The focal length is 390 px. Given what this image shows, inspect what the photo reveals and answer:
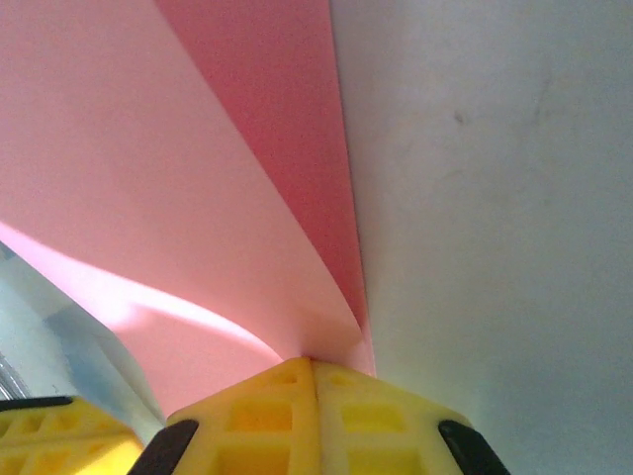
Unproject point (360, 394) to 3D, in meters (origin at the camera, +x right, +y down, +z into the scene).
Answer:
(0.009, 0.029, 0.072)

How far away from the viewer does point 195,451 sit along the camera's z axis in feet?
0.181

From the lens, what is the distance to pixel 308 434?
5.9 centimetres

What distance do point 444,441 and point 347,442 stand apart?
0.015 meters

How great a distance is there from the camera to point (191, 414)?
66mm

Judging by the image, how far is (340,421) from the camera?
64mm

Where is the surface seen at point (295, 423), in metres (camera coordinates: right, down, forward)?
(-0.003, 0.030, 0.063)

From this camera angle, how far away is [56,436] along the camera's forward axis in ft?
0.498

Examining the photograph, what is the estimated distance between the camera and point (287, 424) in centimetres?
7.1

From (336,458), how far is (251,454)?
0.014m

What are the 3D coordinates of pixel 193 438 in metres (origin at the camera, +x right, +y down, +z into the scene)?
(-0.018, 0.031, 0.058)

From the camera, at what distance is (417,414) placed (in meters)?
0.066

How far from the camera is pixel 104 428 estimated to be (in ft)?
0.513

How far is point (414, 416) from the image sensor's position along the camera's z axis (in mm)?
66
